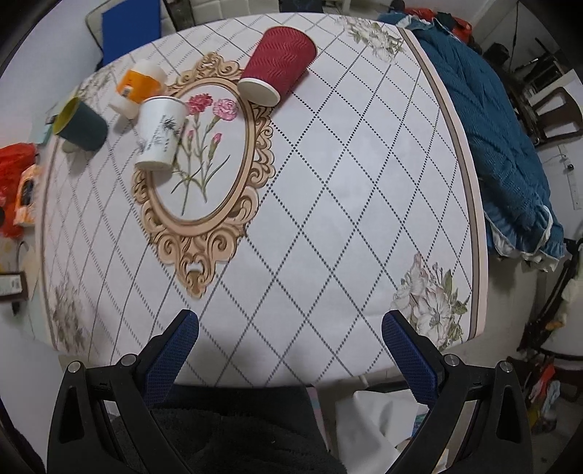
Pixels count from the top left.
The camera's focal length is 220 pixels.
Say the depth of the point at [373, 100].
276 mm

From where this photo was taken, how far away is the point at [306, 65]?
239 mm

How far does the point at [379, 77] lie from the point of view of this shot?
279 mm

Say the depth of the point at [185, 108].
235 mm

Between the point at [291, 335] and the point at [185, 108], how far is it?
329 mm

Say how far the point at [333, 256] is from the point at [461, 330].
258 mm

how about the point at [333, 256], is it farther than 100 mm from the camera
yes

